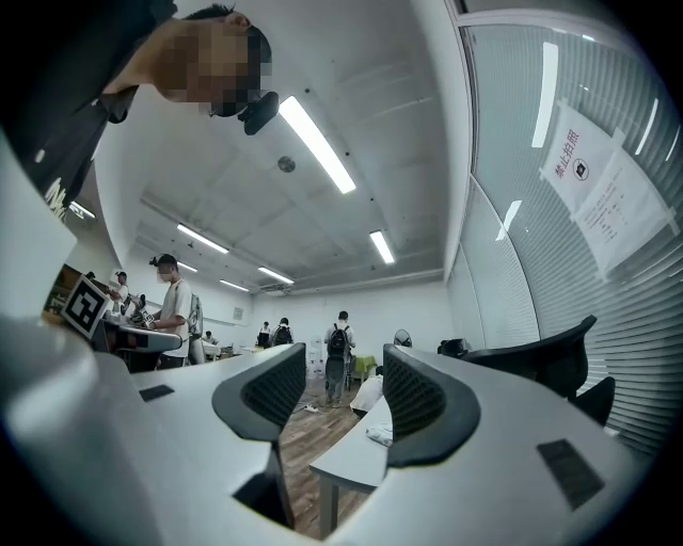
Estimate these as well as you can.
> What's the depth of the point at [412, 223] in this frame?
about 3.48 m
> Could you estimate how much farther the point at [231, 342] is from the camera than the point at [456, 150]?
about 5.27 m
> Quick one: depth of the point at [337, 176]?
about 1.68 m
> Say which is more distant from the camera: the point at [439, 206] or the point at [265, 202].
the point at [265, 202]
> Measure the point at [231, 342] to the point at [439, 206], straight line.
about 9.25 m
